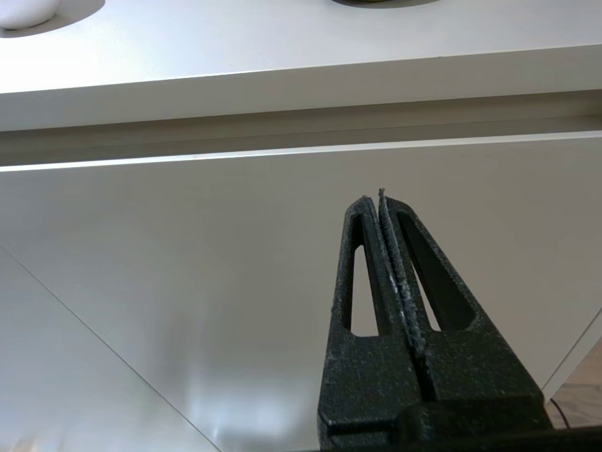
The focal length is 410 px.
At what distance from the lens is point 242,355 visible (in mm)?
524

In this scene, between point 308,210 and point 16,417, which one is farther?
point 16,417

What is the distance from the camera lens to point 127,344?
529 millimetres

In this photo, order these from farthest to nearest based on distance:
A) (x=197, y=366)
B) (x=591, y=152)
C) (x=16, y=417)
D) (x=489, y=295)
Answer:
(x=16, y=417) > (x=197, y=366) > (x=489, y=295) > (x=591, y=152)

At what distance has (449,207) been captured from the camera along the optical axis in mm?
294

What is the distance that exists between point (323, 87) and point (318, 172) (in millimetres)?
56

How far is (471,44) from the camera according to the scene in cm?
24.3

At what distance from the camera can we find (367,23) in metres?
0.274

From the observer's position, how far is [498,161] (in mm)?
261

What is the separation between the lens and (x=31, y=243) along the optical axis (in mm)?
382

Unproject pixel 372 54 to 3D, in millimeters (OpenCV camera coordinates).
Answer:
(45, -107, 251)

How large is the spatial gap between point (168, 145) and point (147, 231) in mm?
80

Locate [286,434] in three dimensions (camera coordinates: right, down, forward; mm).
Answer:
(-27, 410, 792)

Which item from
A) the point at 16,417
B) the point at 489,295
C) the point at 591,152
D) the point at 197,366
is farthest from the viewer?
the point at 16,417

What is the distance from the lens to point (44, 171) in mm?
313

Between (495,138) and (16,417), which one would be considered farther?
(16,417)

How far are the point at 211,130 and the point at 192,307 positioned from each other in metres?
0.212

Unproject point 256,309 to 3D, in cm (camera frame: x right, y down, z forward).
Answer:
(-4.7, 8.9, 43.1)

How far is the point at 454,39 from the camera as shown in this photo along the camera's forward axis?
0.248 meters

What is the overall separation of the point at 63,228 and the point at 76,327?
7.78 inches

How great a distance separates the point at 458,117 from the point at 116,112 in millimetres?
239

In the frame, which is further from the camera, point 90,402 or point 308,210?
point 90,402

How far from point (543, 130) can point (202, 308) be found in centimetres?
35.9
